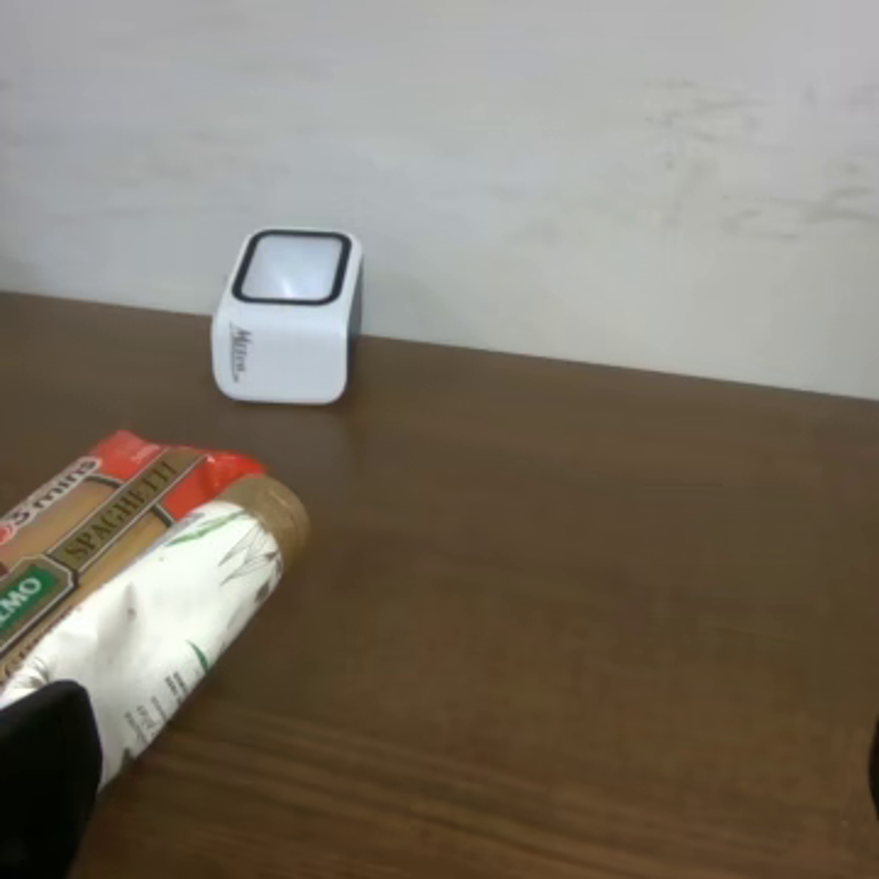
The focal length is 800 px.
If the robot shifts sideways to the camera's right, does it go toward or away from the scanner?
away from
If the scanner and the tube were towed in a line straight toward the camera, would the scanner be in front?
no
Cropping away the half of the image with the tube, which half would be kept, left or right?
right
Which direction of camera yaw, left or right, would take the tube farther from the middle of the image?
right
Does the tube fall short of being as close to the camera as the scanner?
no
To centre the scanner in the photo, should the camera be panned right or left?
left
